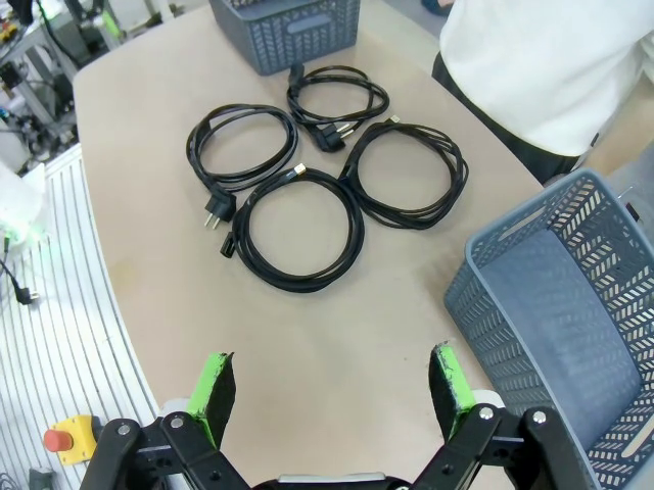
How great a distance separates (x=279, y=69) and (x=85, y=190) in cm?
49.1

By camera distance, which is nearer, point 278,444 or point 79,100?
point 278,444

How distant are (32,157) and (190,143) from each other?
205.9 centimetres

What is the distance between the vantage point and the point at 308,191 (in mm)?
487

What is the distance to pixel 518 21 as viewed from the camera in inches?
15.90

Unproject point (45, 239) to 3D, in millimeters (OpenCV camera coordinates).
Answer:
(-611, -29, 639)

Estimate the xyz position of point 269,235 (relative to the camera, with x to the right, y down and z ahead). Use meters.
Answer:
(-0.073, -0.022, 0.463)

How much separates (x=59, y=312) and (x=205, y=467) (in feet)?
2.289

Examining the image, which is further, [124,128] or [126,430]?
[124,128]

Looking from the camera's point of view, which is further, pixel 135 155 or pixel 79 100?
pixel 79 100

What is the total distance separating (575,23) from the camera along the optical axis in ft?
1.114

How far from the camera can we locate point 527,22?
39.4 centimetres

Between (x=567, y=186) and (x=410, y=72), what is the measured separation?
359 mm

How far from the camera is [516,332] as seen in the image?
0.279 m

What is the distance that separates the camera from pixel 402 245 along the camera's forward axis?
1.478 ft

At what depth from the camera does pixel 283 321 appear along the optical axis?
16.43 inches

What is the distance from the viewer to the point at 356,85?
57.3cm

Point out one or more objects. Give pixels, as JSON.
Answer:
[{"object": "cables", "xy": [346, 179]}]
